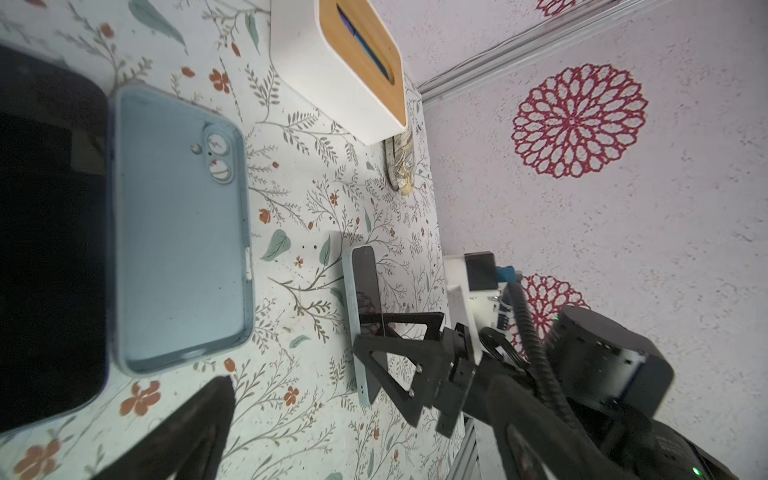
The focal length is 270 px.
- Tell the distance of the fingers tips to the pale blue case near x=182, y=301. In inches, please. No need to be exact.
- 5 in.
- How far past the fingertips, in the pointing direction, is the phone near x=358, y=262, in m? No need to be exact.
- 0.18 m.
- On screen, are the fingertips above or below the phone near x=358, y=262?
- Below.
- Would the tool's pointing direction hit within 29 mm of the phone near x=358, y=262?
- No.
